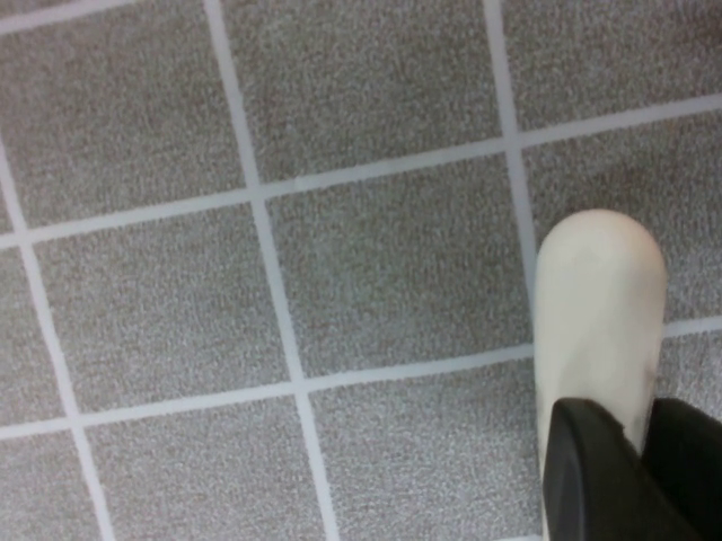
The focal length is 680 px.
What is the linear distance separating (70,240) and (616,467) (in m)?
0.112

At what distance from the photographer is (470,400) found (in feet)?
0.458

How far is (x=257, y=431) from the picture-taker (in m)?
0.145

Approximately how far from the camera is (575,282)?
4.77 inches

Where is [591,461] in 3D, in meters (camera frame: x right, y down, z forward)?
(0.030, 0.024, 0.089)

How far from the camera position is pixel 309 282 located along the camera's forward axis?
139 millimetres

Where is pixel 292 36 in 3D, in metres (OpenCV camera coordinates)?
(-0.012, -0.046, 0.131)

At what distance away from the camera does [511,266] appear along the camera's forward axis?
0.134m

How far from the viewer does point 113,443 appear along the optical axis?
0.149 meters

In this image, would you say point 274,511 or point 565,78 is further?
point 274,511

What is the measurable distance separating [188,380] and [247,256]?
0.030 meters

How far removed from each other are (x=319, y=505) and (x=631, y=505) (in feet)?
0.268

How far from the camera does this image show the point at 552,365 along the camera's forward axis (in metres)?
0.127

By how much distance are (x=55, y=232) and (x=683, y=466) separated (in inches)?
4.84

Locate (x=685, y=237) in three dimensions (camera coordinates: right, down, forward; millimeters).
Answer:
(62, -8, 130)

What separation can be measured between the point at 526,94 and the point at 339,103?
0.035 m

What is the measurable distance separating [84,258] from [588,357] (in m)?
0.101

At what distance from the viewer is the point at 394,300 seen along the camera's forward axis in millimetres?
137

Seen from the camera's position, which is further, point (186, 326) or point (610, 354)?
point (186, 326)

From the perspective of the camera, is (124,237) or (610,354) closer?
(610,354)

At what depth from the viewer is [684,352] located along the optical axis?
0.134 metres
